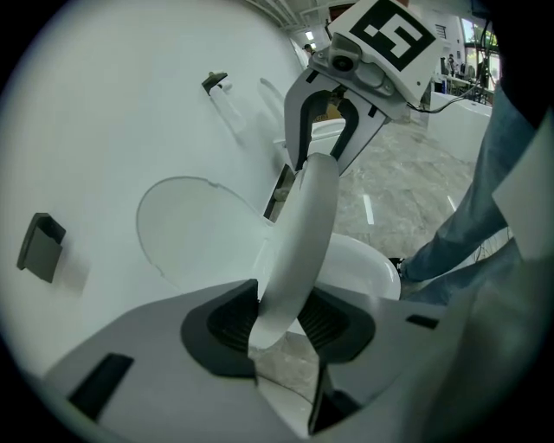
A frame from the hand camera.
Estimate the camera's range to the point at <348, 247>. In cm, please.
approx. 40.6 cm
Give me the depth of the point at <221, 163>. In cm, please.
approx. 71.0 cm
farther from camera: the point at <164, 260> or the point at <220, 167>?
the point at <220, 167>
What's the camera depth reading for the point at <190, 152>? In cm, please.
approx. 53.8 cm
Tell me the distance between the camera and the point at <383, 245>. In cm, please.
approx. 64.8 cm
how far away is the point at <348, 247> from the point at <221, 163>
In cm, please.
approx. 78.2 cm
